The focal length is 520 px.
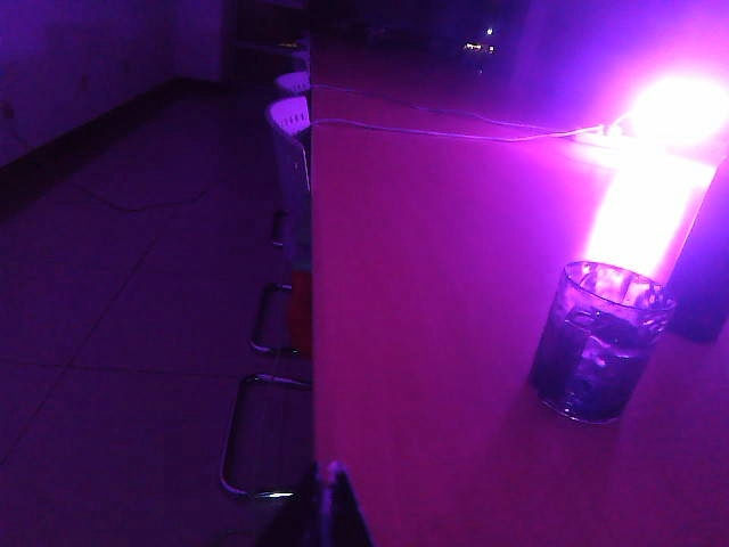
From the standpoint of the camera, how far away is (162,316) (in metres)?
1.843

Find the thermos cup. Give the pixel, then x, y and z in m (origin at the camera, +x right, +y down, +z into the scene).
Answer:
[705, 291], at (0.330, 0.016, 0.517)

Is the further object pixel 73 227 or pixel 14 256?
pixel 73 227

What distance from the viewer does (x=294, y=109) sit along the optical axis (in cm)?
111.7

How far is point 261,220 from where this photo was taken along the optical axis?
9.002 ft

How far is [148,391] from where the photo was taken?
1.506m

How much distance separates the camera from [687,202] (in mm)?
1068

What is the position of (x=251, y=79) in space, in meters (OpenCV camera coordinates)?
(-1.422, -2.262, 6.001)

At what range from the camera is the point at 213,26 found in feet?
17.380

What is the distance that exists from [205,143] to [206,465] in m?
3.047

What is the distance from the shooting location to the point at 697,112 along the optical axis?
156.0cm

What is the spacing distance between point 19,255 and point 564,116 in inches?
85.57

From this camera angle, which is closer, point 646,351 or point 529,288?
point 646,351

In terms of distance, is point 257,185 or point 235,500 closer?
point 235,500

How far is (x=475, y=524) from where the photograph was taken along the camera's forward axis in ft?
0.922

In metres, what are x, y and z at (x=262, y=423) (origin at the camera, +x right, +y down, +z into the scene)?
(-0.315, 0.419, 1.463)

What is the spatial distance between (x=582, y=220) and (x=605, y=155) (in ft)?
2.267

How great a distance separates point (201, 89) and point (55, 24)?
250.7cm
